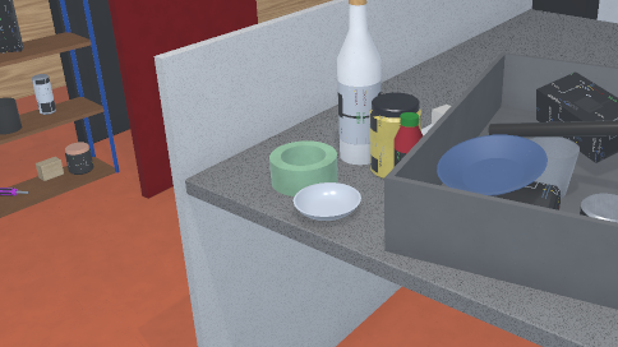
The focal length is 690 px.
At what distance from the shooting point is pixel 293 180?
1.134 metres

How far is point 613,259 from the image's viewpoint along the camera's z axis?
818mm

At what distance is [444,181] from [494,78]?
0.469 meters

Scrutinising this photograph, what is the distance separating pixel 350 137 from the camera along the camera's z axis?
3.983ft

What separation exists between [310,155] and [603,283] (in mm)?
550

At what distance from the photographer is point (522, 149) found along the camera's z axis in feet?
3.249

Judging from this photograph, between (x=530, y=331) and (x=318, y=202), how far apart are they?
1.338 ft

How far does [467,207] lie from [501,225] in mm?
49

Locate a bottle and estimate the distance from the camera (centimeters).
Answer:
(356, 83), 116.2 centimeters

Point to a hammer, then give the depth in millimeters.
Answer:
(609, 128), 1013 millimeters

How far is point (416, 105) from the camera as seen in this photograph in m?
1.128

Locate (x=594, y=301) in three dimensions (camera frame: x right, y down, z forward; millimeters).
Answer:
(365, 166, 857)

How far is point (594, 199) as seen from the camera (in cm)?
100.9

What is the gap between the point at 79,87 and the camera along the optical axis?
104.23 inches

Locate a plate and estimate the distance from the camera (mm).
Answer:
(492,165), 996 mm

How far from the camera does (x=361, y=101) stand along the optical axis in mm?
1176

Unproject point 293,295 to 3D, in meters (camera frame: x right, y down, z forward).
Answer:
(-0.032, 0.269, 1.563)
